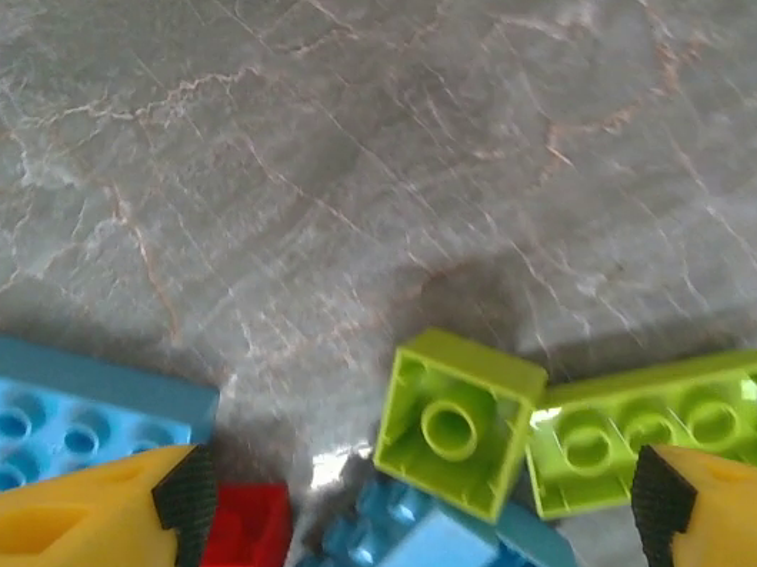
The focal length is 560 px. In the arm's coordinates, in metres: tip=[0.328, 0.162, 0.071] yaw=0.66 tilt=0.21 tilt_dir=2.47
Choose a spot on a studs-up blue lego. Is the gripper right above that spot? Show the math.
Studs-up blue lego: pixel (46, 412)
Going straight down, the gripper lands at: (431, 368)
Offset right in the image ≈ -0.093 m
Offset up in the image ≈ -0.010 m
Image right, in the arm's axes = (cos(yaw), sin(yaw)) = (cos(0.66), sin(0.66)) = (0.790, 0.613)
Image up, in the arm's axes = (-sin(yaw), cos(yaw)) = (-0.613, 0.790)
Move = offset right · image right + offset up · image up = -0.093 · (0.790, 0.613) + (-0.010) · (-0.613, 0.790) = (-0.067, -0.065) m
New position = tip + move = (0.328, 0.162) + (-0.067, -0.065) = (0.261, 0.097) m
Distance to move = √((-0.067)² + (-0.065)²) = 0.093 m
Lined up (within 0.02 m)? 0.093 ≥ 0.02, so no
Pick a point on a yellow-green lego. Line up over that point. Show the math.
Yellow-green lego: pixel (462, 400)
Going straight down, the gripper lands at: (431, 368)
Offset right in the image ≈ 0.007 m
Offset up in the image ≈ -0.004 m
Image right, in the arm's axes = (cos(yaw), sin(yaw)) = (cos(0.66), sin(0.66)) = (0.790, 0.613)
Image up, in the arm's axes = (-sin(yaw), cos(yaw)) = (-0.613, 0.790)
Move = offset right · image right + offset up · image up = 0.007 · (0.790, 0.613) + (-0.004) · (-0.613, 0.790) = (0.008, 0.001) m
New position = tip + move = (0.328, 0.162) + (0.008, 0.001) = (0.336, 0.163) m
Distance to move = √(0.008² + 0.001²) = 0.008 m
Lined up to begin with (within 0.02 m)? 0.008 < 0.02, so yes
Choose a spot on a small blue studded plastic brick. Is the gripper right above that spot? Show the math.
Small blue studded plastic brick: pixel (407, 552)
Going straight down, the gripper lands at: (431, 368)
Offset right in the image ≈ -0.005 m
Offset up in the image ≈ -0.039 m
Image right, in the arm's axes = (cos(yaw), sin(yaw)) = (cos(0.66), sin(0.66)) = (0.790, 0.613)
Image up, in the arm's axes = (-sin(yaw), cos(yaw)) = (-0.613, 0.790)
Move = offset right · image right + offset up · image up = -0.005 · (0.790, 0.613) + (-0.039) · (-0.613, 0.790) = (0.020, -0.034) m
New position = tip + move = (0.328, 0.162) + (0.020, -0.034) = (0.348, 0.128) m
Distance to move = √(0.020² + (-0.034)²) = 0.039 m
Lined up (within 0.02 m)? 0.039 ≥ 0.02, so no
